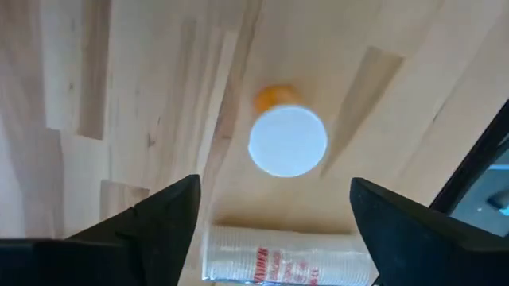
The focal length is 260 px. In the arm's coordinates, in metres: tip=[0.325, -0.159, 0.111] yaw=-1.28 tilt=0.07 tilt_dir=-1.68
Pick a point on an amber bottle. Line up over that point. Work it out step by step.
Amber bottle: at (287, 139)
Going straight down, the gripper lands at: (268, 149)
Gap right in the image: about 0.011 m
Gap up in the image: about 0.006 m
Image right, in the arm's axes = (cos(yaw), sin(yaw)) = (cos(-1.28), sin(-1.28)) = (0.287, -0.958)
Image up, in the arm's axes = (-sin(yaw), cos(yaw)) = (0.958, 0.287)
Move = gap right * image right + gap up * image up = 0.011 * (0.287, -0.958) + 0.006 * (0.958, 0.287) = (0.009, -0.009) m
Target = tip + move = (0.325, -0.159) + (0.009, -0.009) = (0.334, -0.168) m
Length of the move = sqrt(0.009^2 + (-0.009)^2) = 0.013 m
Lined up before moving (within 0.02 m)? 0.013 < 0.02, so yes
